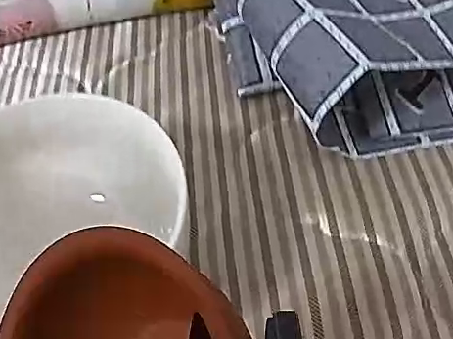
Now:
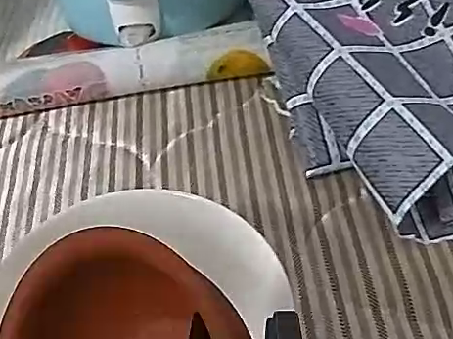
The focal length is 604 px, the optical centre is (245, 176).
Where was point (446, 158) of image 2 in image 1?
[363, 62]
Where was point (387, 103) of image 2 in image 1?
[308, 13]
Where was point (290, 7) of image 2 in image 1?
out of view
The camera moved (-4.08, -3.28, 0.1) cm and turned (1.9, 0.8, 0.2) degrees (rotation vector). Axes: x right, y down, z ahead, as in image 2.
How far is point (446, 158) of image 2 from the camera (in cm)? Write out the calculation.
Same point in image 1: (363, 62)
Lens distortion: too large to triangulate
Depth ≈ 25.3 cm
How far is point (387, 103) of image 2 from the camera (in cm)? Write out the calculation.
Same point in image 1: (308, 13)
Lens distortion: too large to triangulate
Depth ≈ 27.5 cm
